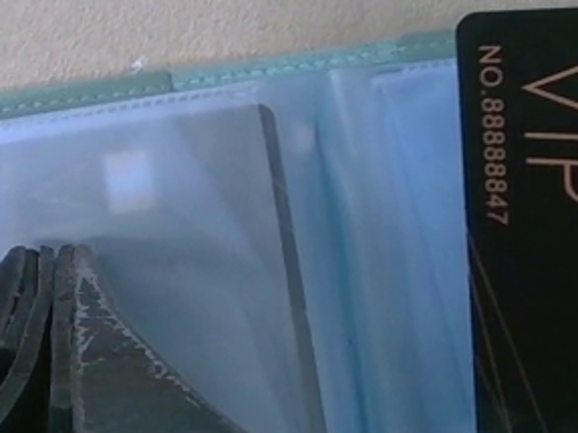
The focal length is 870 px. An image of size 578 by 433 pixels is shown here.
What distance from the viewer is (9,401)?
79 millimetres

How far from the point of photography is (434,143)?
0.166m

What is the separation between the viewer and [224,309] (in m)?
0.162

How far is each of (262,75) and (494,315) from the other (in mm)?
63

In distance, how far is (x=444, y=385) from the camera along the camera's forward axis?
16.7 centimetres

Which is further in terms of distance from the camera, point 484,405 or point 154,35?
point 154,35

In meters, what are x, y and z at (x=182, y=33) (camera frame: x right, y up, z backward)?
(-0.020, 0.035, -0.164)

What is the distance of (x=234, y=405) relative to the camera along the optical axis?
0.536ft

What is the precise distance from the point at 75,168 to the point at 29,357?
71 millimetres

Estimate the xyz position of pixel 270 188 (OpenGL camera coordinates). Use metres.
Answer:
(-0.004, 0.005, -0.162)

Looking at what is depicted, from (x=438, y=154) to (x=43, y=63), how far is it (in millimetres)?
75

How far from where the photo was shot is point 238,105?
16.1 cm

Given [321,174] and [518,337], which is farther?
[321,174]

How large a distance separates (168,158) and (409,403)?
0.062 meters

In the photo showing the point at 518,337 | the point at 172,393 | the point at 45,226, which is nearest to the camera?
the point at 172,393

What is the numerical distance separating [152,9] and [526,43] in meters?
0.074

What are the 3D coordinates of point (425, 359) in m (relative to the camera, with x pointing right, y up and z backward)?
(0.023, -0.025, -0.166)

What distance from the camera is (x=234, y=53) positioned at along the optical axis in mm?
166

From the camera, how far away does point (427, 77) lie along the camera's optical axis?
167 mm

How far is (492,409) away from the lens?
5.34 inches

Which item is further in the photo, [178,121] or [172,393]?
[178,121]

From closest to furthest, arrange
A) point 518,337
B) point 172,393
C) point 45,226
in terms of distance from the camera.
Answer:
point 172,393, point 518,337, point 45,226

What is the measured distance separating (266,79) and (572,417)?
0.075m
